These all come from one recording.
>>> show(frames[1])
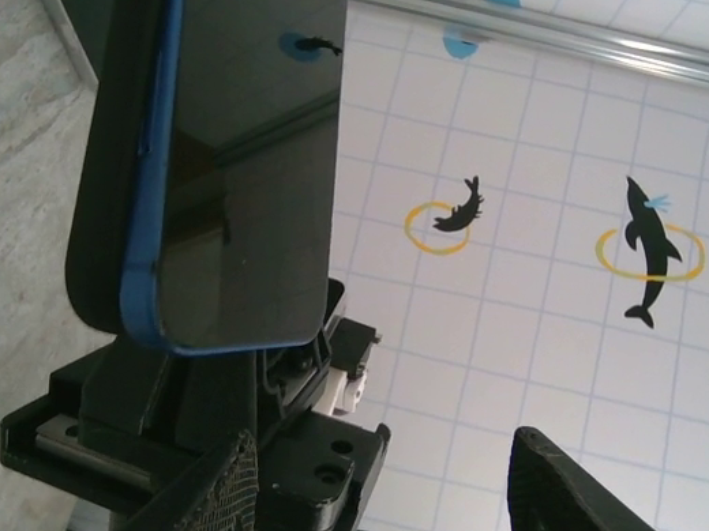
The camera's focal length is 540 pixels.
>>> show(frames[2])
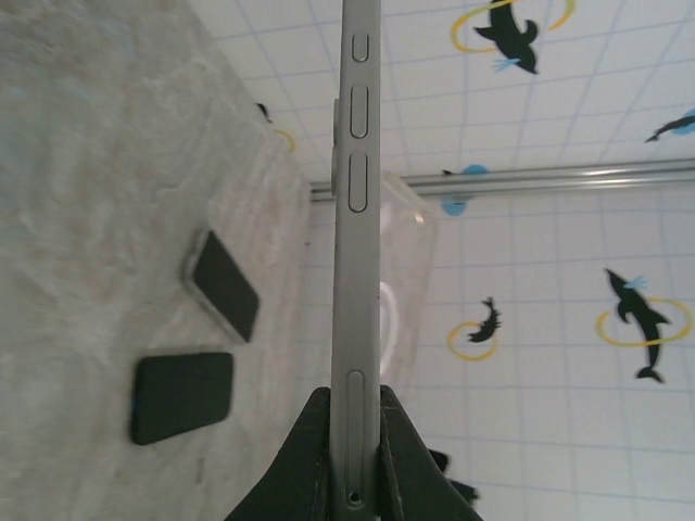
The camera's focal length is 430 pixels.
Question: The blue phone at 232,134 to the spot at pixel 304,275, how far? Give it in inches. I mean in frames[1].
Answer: 1.7 inches

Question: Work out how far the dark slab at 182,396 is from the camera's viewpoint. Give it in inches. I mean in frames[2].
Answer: 16.0 inches

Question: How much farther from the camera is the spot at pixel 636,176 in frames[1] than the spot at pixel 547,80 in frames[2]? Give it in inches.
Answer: 4.5 inches

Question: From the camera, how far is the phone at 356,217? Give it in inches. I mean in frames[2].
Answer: 3.1 inches

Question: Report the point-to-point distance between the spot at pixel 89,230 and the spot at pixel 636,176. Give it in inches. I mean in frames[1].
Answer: 28.0 inches

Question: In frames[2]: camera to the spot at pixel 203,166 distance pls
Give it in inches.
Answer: 18.2 inches

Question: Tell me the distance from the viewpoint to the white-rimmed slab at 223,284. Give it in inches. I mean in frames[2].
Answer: 18.7 inches

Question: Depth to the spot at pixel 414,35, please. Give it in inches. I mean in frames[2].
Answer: 19.5 inches

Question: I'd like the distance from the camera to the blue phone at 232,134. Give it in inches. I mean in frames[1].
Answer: 4.3 inches

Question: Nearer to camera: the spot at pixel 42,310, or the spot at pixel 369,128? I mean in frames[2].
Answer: the spot at pixel 369,128

